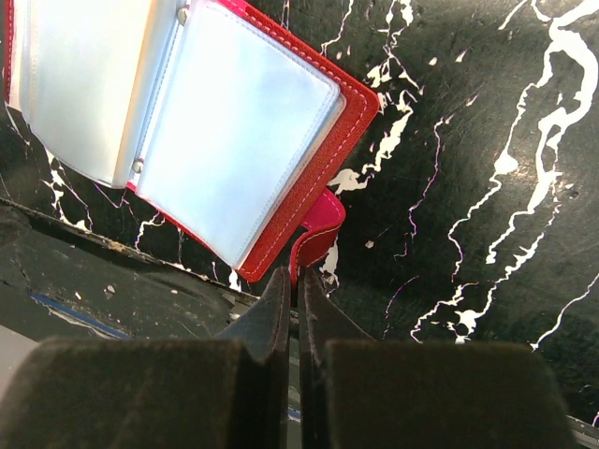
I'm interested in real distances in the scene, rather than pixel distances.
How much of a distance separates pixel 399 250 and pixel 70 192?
0.591 feet

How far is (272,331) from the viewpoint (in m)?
0.083

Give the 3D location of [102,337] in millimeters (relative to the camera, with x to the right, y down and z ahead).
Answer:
(-140, 77, 257)

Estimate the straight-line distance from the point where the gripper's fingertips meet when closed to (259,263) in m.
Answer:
0.026

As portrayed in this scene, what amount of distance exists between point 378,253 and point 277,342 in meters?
0.092

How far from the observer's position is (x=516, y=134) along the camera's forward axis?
121mm

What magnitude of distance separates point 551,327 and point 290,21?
0.514ft

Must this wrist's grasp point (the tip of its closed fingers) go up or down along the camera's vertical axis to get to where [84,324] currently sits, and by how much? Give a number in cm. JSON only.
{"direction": "down", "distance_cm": 4.9}

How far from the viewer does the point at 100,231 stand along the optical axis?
8.33 inches

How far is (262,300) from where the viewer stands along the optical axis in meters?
0.107

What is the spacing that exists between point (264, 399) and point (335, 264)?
4.74 inches

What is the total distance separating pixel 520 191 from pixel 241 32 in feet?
0.370

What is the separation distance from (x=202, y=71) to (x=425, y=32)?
0.260 feet

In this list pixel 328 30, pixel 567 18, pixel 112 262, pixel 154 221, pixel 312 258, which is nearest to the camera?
pixel 567 18

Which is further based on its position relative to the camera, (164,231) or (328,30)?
(164,231)

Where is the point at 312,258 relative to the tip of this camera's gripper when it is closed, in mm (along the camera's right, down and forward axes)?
(6, -7, 2)

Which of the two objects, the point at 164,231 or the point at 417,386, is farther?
the point at 164,231

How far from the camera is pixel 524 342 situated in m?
0.155

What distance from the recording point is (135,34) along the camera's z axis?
0.139 metres

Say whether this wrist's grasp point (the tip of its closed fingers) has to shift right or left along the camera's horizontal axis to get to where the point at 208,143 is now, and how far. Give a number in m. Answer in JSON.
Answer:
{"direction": "left", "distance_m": 0.036}

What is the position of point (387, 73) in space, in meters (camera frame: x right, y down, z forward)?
(0.030, -0.053, 0.126)

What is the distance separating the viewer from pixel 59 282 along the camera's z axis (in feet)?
0.844

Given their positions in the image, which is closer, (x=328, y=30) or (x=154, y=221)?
(x=328, y=30)

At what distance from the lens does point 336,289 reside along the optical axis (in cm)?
17.5

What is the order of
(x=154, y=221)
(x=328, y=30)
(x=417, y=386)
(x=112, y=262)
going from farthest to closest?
(x=112, y=262), (x=154, y=221), (x=328, y=30), (x=417, y=386)

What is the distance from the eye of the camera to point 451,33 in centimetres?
11.4

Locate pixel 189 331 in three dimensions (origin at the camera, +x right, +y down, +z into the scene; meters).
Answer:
(-0.070, 0.065, 0.231)
